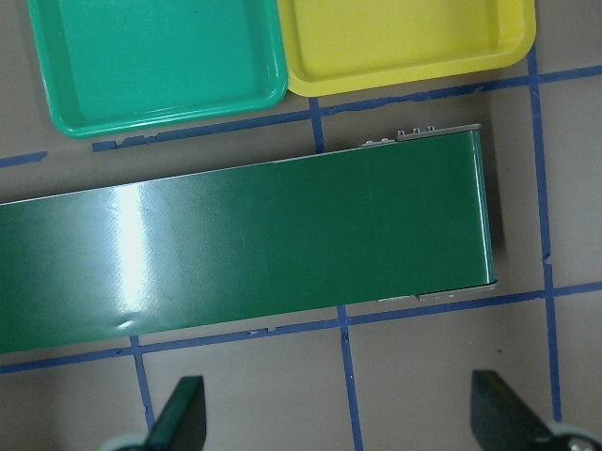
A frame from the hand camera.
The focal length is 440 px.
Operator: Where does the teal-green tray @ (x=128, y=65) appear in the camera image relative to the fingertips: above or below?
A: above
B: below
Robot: A
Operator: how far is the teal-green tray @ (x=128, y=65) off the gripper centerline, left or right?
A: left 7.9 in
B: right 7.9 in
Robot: A
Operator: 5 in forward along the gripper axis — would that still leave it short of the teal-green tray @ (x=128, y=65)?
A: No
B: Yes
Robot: B
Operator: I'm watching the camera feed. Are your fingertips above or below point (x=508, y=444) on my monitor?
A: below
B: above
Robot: B
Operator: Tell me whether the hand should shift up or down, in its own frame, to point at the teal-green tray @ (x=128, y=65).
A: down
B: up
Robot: B
